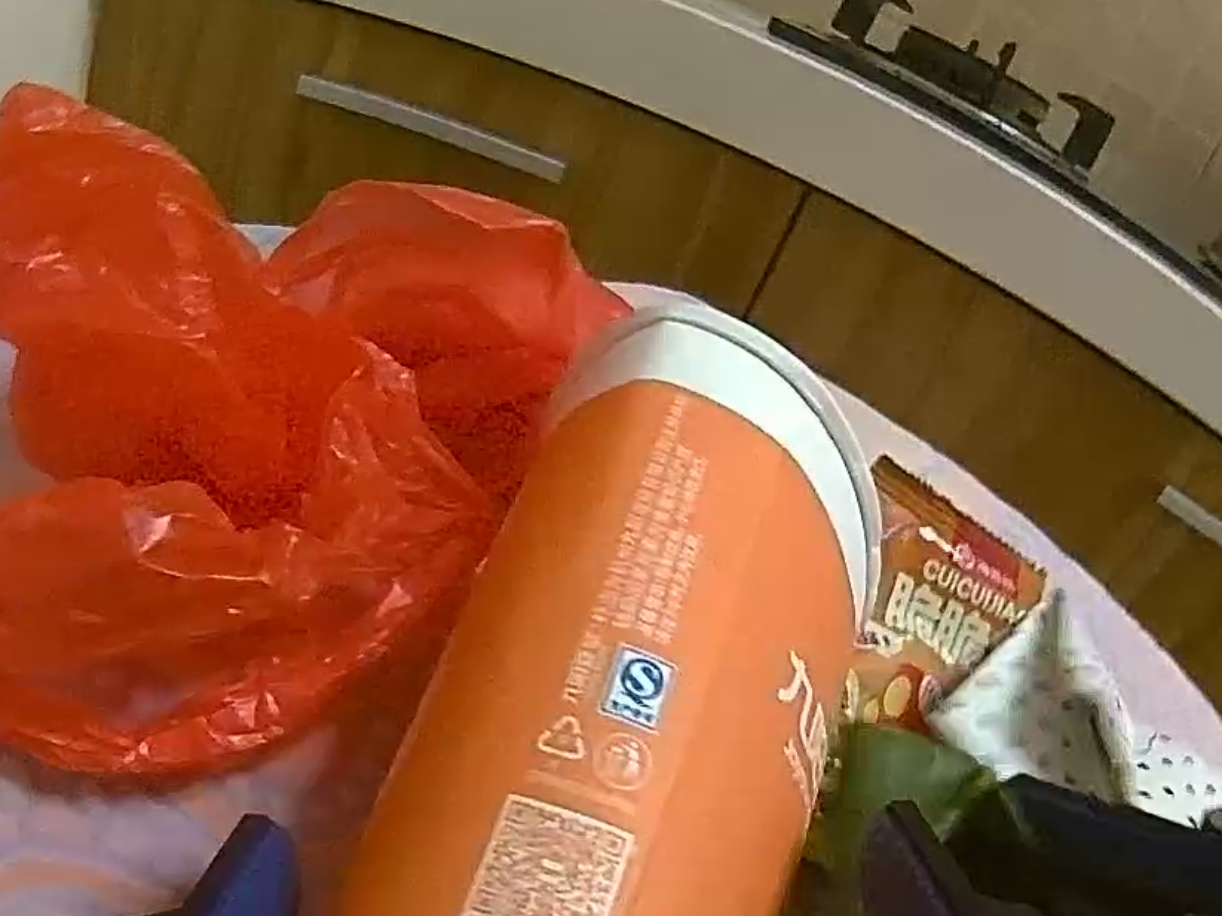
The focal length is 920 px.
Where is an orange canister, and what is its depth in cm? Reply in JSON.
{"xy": [588, 737], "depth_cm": 9.9}
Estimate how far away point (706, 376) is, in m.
0.131
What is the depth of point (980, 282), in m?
0.377
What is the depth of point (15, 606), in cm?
10.1
